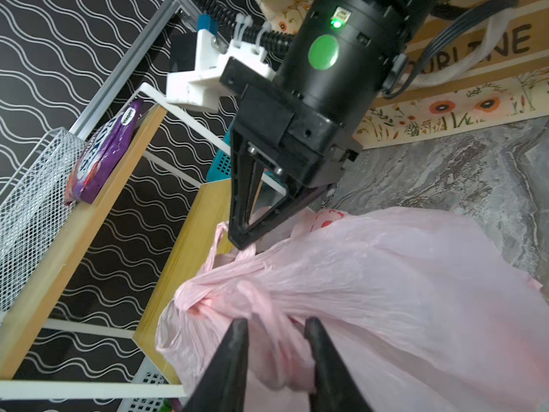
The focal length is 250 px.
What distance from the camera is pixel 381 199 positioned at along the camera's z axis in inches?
16.66

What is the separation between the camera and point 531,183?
0.974 ft

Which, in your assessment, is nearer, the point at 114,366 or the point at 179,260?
the point at 179,260

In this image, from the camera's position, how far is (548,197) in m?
0.282

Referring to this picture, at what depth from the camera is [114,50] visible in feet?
1.798

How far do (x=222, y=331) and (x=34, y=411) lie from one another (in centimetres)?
62.9

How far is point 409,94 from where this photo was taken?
1.183 ft

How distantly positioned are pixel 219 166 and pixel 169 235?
8.59 inches

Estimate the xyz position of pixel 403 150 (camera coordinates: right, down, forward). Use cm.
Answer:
(22.8, -9.4, 43.5)

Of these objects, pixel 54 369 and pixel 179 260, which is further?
pixel 54 369

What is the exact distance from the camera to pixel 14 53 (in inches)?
17.57

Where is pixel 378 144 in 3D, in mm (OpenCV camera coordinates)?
(200, -112, 469)

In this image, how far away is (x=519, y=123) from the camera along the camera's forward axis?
330mm

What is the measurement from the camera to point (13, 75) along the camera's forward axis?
0.447 m

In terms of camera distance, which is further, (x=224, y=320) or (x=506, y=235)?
(x=506, y=235)

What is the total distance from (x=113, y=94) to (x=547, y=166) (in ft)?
2.381

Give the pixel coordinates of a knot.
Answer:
[202,302]

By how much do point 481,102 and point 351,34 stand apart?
1.116ft
